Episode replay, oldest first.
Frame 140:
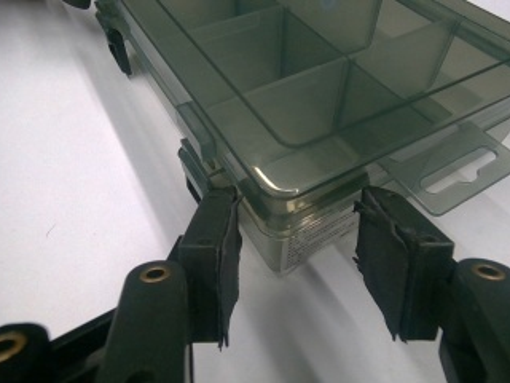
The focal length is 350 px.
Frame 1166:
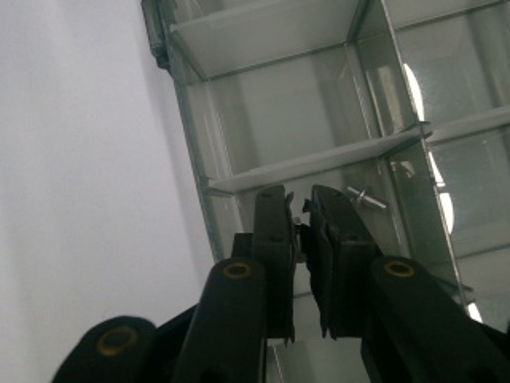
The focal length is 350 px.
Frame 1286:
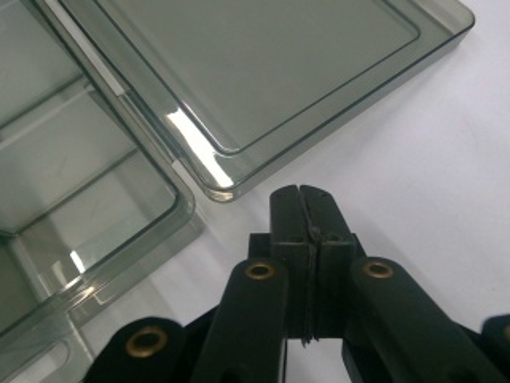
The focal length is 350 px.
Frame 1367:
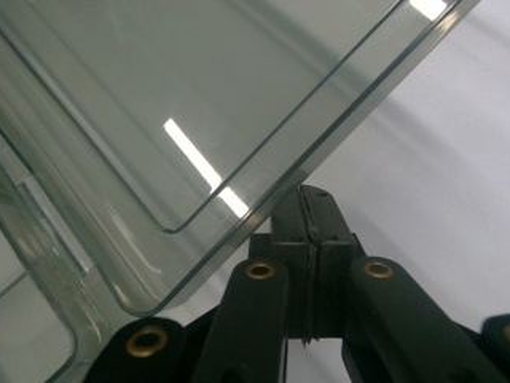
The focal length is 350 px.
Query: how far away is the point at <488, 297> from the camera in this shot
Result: 0.107 m
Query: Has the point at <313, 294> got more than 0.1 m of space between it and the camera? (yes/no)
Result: no
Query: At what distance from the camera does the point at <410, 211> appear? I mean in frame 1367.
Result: 0.120 m
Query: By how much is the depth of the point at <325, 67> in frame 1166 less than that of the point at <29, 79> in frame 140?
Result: 0.059 m
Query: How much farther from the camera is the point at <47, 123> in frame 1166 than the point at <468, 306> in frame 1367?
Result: 0.046 m
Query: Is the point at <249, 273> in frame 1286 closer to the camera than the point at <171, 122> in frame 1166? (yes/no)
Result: yes
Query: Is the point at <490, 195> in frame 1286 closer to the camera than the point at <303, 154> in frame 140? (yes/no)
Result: no
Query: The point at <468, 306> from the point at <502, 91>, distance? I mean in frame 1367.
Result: 0.085 m
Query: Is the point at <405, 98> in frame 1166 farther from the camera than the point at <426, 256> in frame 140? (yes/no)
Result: yes
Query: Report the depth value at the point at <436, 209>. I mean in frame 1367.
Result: 0.119 m
